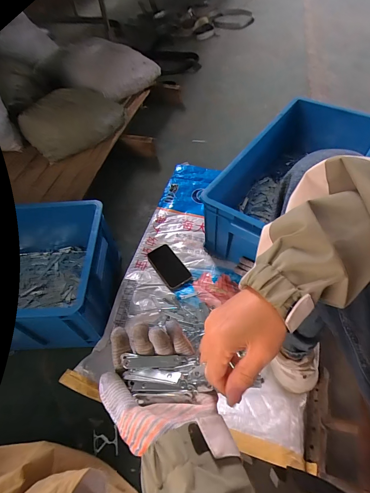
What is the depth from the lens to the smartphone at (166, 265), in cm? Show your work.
Edges: (155, 248), (182, 286)
Actual size parallel to the image plane: about 13.6 cm
Size in the image = sqrt((182 - 155)^2 + (286 - 248)^2) = 47 px
Focal length: about 280 px
Distance = focal length * actual size / size in the image = 280 * 13.6 / 47 = 81.0 cm
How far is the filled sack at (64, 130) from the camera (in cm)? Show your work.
Edges: (36, 149), (112, 99)
Actual size parallel to the image plane: about 34.5 cm
Size in the image = sqrt((112 - 36)^2 + (149 - 99)^2) = 91 px
Distance = focal length * actual size / size in the image = 280 * 34.5 / 91 = 106.2 cm
